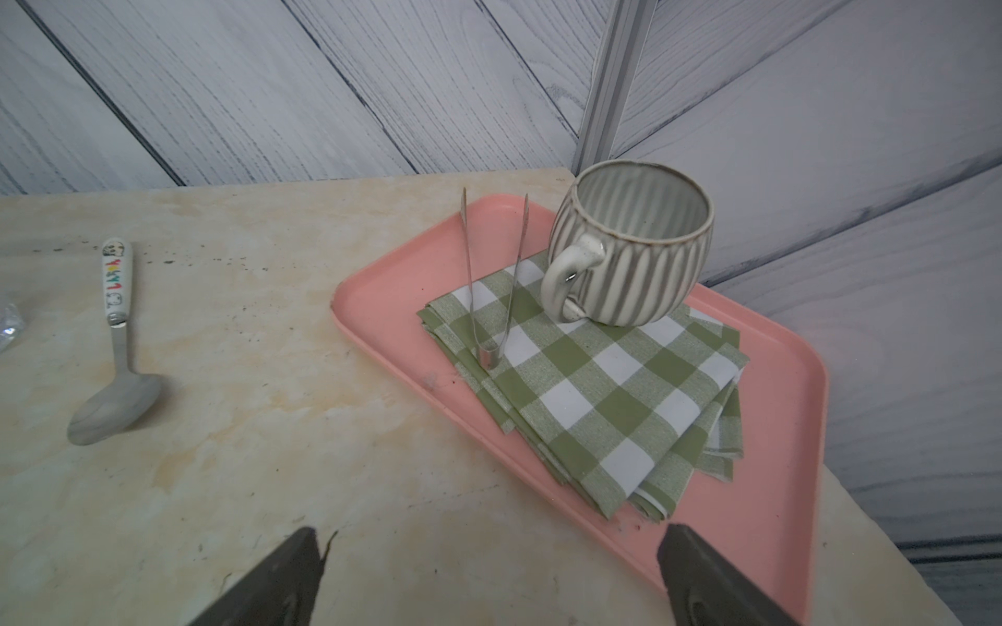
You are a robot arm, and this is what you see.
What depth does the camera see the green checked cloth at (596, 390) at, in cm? roughly 20.5 cm
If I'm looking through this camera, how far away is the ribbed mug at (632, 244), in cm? roughly 19.7 cm
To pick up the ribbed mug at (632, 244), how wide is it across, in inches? roughly 3.7 in
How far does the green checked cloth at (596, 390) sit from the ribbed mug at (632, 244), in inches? roughly 3.2 in
